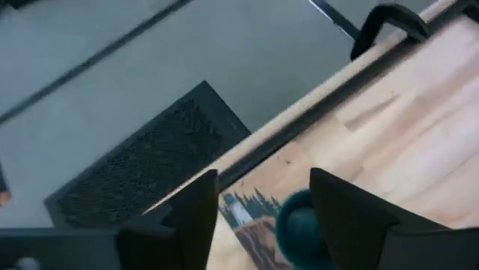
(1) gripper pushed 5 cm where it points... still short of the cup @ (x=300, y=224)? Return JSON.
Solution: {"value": true}
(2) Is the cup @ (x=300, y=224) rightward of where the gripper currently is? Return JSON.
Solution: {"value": true}
